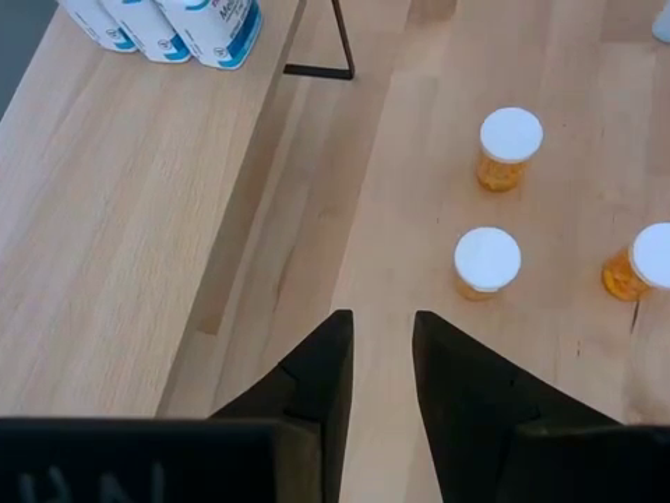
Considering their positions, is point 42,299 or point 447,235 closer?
point 42,299

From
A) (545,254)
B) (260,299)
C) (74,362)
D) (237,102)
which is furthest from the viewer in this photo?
(260,299)

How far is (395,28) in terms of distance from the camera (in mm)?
468

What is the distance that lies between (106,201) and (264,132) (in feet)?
0.673

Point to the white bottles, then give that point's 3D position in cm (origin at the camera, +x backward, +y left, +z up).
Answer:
(165,25), at (-27.9, 10.4, 13.9)

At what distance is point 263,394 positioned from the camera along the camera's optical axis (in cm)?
6.6

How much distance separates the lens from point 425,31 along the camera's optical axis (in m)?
0.460

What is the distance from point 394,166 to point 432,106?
0.236 ft

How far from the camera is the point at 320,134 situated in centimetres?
44.6

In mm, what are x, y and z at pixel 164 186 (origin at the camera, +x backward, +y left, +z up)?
(-286, 107, 41)

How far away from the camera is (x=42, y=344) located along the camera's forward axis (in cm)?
26.9

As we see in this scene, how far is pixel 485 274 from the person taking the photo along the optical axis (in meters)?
0.310

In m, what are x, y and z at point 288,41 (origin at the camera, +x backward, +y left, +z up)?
(-0.307, 0.032, 0.142)

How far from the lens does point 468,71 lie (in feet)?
1.432

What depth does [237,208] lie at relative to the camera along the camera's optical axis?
1.439ft

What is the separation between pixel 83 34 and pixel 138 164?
0.416 ft

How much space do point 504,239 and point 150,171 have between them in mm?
243

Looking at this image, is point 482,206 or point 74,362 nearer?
point 74,362
